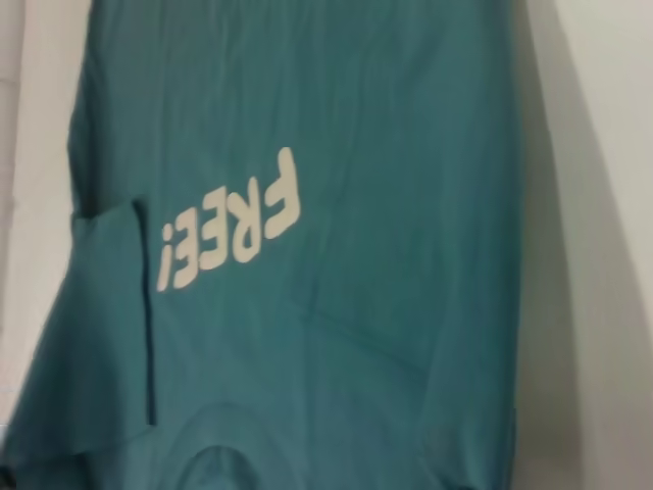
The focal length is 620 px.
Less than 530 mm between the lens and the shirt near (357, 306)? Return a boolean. True
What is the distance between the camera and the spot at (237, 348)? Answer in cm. I'd estimate 36.6 cm.
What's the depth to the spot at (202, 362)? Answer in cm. It's 39.5 cm away.
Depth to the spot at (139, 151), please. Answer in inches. About 21.1 in.
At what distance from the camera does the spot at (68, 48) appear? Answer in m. Roughly 0.783 m from the viewpoint.
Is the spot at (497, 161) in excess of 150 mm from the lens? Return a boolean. True
